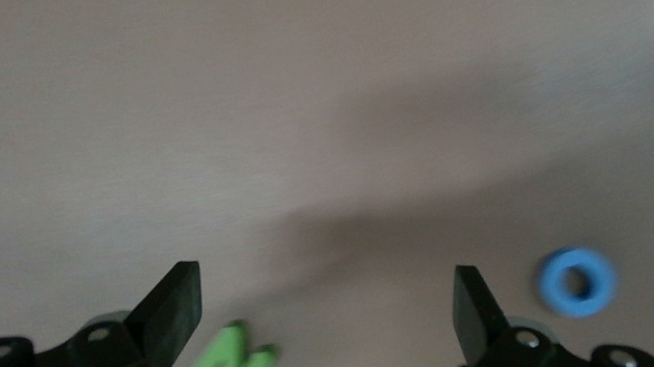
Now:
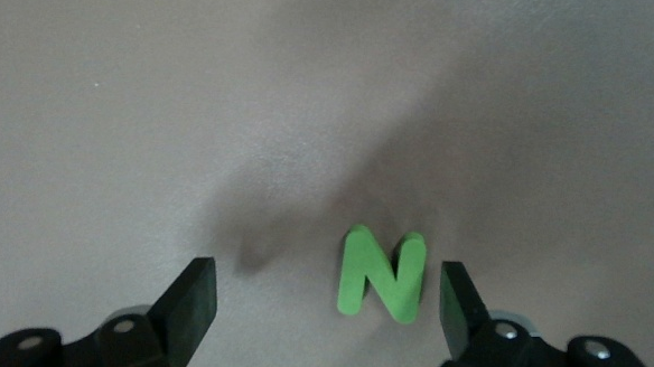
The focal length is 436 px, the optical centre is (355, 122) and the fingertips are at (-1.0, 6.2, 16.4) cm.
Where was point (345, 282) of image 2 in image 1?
[203, 357]
